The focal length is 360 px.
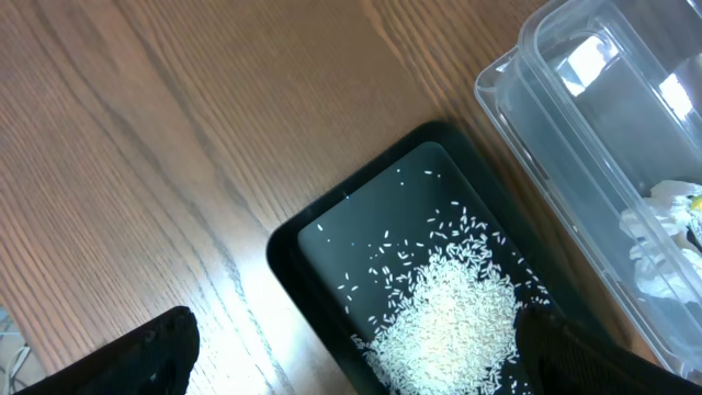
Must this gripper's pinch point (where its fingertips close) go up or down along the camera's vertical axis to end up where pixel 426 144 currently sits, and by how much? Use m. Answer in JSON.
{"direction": "up", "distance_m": 0.082}

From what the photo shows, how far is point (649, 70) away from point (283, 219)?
13.88 inches

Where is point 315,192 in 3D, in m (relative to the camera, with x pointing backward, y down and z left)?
(-0.329, -0.005, 0.035)

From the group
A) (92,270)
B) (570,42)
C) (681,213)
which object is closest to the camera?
(681,213)

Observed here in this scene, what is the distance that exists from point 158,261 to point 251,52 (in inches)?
8.58

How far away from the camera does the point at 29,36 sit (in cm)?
35.0

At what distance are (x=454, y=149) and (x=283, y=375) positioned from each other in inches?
10.22

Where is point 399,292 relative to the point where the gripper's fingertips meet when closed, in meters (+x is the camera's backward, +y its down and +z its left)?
(-0.224, 0.051, -0.043)

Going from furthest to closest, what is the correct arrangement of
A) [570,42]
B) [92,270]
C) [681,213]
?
1. [92,270]
2. [570,42]
3. [681,213]

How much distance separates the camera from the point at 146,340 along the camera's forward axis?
72 mm

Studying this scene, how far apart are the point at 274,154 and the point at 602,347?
0.300 meters

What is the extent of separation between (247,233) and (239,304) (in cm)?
6.7

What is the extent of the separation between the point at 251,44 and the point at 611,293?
396 mm

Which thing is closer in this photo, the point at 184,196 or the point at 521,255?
the point at 521,255

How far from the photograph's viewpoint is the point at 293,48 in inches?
13.08

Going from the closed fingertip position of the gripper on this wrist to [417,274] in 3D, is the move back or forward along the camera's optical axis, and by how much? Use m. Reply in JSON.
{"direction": "forward", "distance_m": 0.223}

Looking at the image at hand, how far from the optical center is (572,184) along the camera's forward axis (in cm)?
30.4

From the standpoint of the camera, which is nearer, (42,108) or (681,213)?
(681,213)

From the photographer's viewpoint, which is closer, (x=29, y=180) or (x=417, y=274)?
(x=417, y=274)

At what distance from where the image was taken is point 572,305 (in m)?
0.311

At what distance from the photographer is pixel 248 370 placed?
1.084 ft

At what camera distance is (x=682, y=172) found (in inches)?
12.14

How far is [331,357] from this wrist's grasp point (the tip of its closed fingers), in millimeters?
258

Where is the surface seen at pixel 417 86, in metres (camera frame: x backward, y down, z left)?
(-0.324, -0.102, -0.058)

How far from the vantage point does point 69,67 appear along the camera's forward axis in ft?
1.136

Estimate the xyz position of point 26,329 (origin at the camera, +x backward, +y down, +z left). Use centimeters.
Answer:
(-34.4, 12.9, 31.9)

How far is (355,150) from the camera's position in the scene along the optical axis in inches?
12.86
